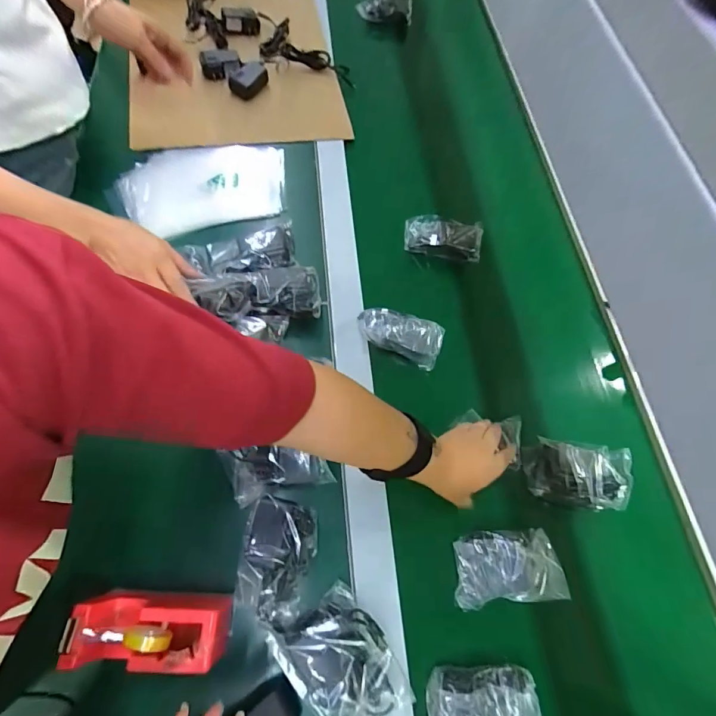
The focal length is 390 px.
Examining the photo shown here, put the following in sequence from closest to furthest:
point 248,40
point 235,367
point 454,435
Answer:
point 235,367 < point 454,435 < point 248,40

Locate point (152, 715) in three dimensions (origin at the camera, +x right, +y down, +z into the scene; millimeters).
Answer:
(-193, 336, 371)

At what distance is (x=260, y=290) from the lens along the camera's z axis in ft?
1.72

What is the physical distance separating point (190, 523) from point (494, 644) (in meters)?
0.41

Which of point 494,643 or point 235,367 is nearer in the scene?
point 235,367

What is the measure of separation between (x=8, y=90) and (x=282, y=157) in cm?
37.3

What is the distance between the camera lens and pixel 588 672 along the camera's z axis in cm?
61.5

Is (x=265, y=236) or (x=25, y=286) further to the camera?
(x=265, y=236)

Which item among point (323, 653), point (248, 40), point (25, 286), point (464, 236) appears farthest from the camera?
point (248, 40)

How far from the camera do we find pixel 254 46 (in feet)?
2.65

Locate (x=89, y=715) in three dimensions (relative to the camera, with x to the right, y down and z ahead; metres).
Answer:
(-0.245, 0.326, 0.360)

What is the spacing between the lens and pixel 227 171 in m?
0.67

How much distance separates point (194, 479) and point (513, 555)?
1.345 ft

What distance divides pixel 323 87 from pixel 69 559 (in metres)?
0.91

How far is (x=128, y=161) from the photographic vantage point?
0.71 metres

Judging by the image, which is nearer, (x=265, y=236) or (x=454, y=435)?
(x=454, y=435)

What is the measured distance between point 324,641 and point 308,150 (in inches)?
29.52

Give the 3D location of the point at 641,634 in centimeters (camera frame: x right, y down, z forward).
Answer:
(44.8, 43.7, 62.3)

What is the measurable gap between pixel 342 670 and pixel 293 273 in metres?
0.47

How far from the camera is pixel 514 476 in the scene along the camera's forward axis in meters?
0.55

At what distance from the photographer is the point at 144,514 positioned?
0.50m

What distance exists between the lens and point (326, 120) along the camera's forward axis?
2.748 feet

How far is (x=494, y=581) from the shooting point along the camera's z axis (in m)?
0.45
